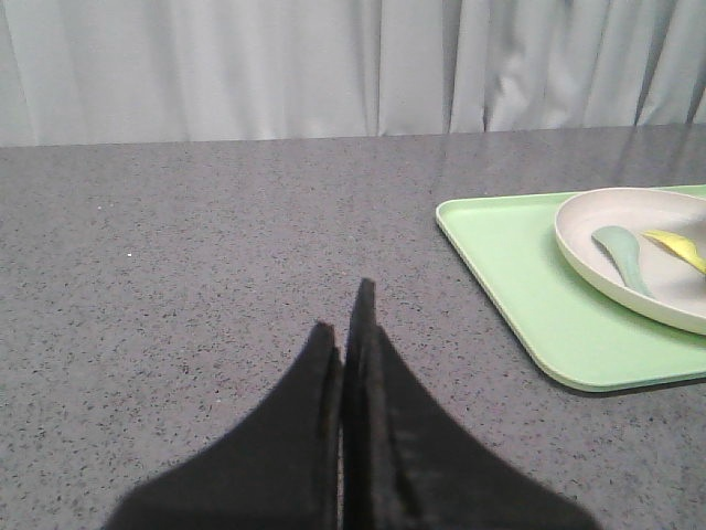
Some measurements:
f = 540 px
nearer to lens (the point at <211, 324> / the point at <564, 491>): The point at <564, 491>
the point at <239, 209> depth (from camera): 22.0 inches
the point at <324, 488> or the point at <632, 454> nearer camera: The point at <324, 488>
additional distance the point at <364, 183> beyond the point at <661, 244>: 4.6 inches
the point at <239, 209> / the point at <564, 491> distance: 15.4 inches
